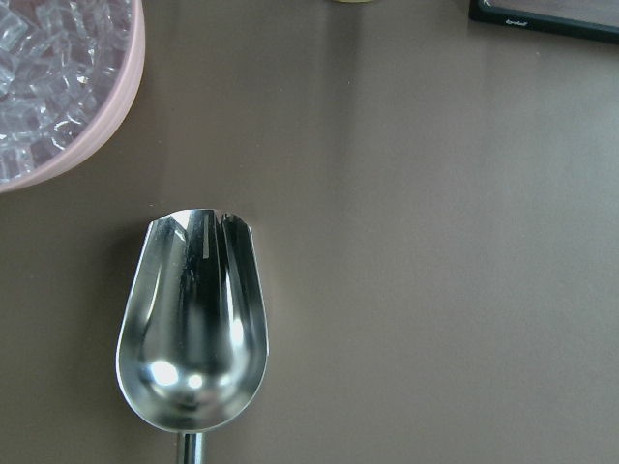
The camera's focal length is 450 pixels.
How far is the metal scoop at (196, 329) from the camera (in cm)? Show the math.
Actual size ~ 14.5 cm
Edges: (174, 431), (223, 213)
Apparent size = sqrt((223 - 174)**2 + (431 - 213)**2) = 223 px
Depth = focal length * actual size / apparent size = 450 * 14.5 / 223 = 29.3 cm
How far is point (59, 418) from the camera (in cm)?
32.0
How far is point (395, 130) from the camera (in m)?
0.33
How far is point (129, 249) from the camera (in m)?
0.32
